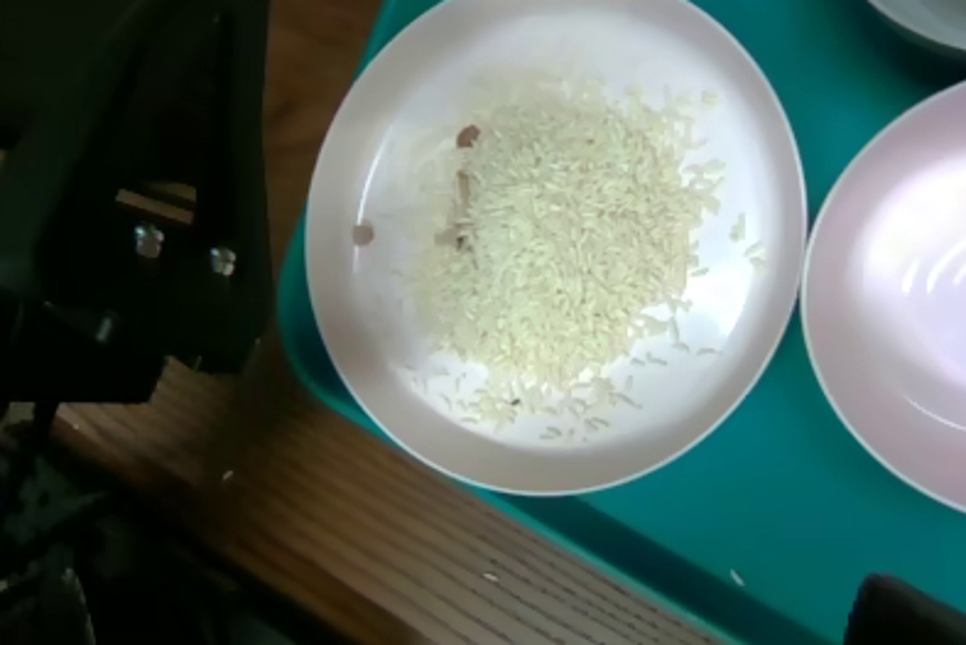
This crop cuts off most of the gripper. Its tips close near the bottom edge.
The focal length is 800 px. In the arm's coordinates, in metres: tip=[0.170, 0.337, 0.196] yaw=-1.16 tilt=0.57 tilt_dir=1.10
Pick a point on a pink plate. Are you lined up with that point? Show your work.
Pink plate: pixel (557, 231)
Going straight down, the gripper lands at: (677, 428)
Gap right in the image ≈ -0.042 m
Gap up in the image ≈ 0.069 m
Image right, in the arm's axes = (cos(yaw), sin(yaw)) = (cos(-1.16), sin(-1.16)) = (0.399, -0.917)
Image up, in the arm's axes = (-sin(yaw), cos(yaw)) = (0.917, 0.399)
Move = gap right × image right + gap up × image up = -0.042 × (0.399, -0.917) + 0.069 × (0.917, 0.399) = (0.047, 0.066) m
New position = tip + move = (0.170, 0.337) + (0.047, 0.066) = (0.217, 0.403) m
Distance to move = √(0.047² + 0.066²) = 0.081 m
Lined up (within 0.02 m)? 0.081 ≥ 0.02, so no
